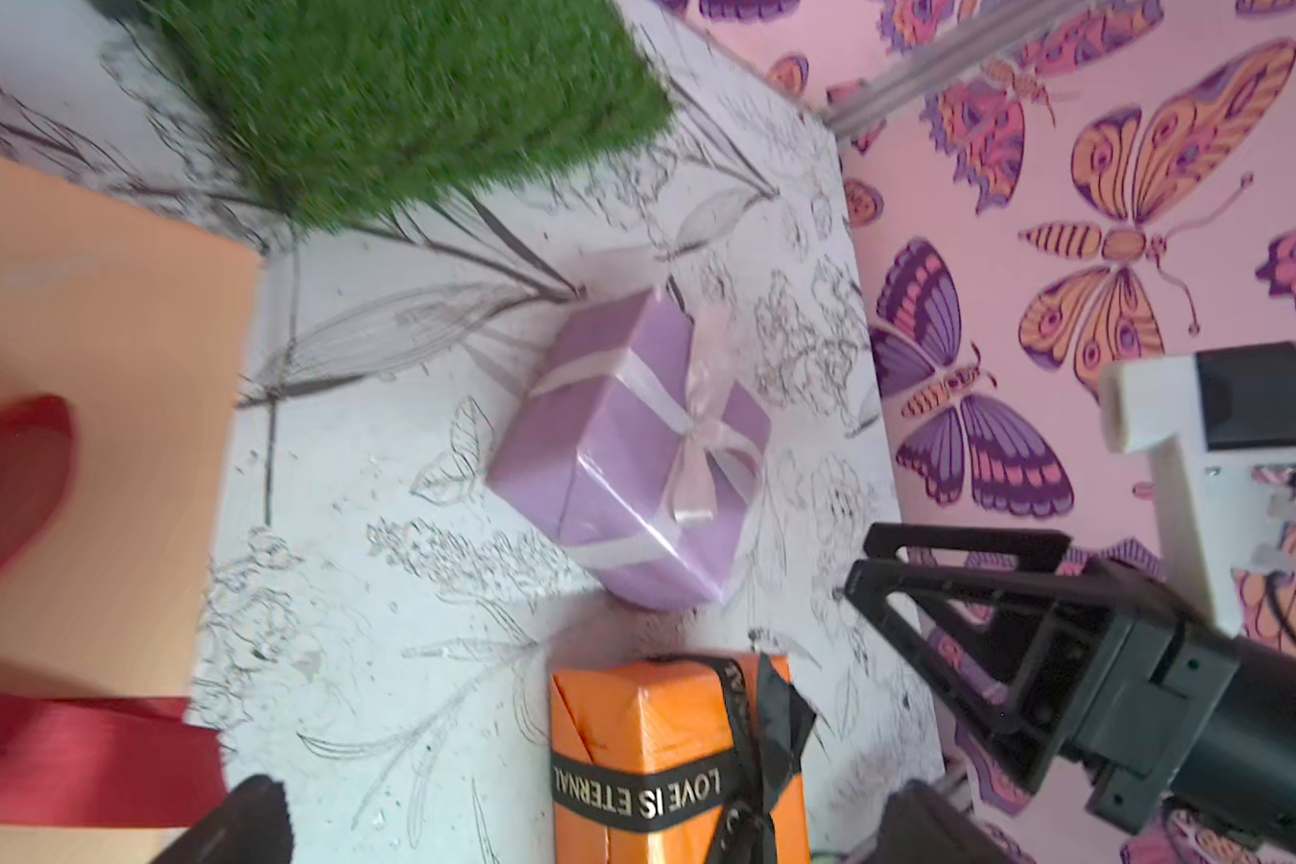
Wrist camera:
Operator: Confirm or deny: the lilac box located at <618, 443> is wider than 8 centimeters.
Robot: yep
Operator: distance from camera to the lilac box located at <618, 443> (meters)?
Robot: 0.332 meters
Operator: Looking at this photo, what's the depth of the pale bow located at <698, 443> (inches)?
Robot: 14.6 inches
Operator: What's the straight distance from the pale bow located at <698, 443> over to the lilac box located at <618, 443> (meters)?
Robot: 0.062 meters
